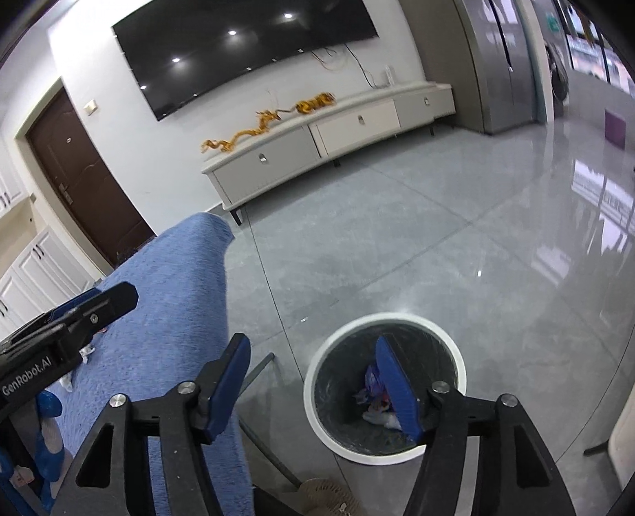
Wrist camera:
Work out which of the white bin at x=457, y=368 and point x=511, y=212 is closer to the camera.
the white bin at x=457, y=368

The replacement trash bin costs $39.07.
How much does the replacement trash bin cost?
The replacement trash bin costs $39.07.

What's the depth to point x=464, y=243?
79.4 cm

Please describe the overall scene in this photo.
A robot gripper with blue-padded jaws is held over a round trash bin on a shiny gray tiled floor. A piece of furniture covered in blue fabric is on the left, and a low cabinet stands under a large wall-mounted TV. A brown door, white cabinets and a tall gray appliance are also visible.

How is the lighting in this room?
Bright and even

Between point x=511, y=212 and the white bin at x=457, y=368, how far is it?
87.4 cm

Quick one: depth of point x=297, y=281?
93.9 cm

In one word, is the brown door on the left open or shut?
Shut

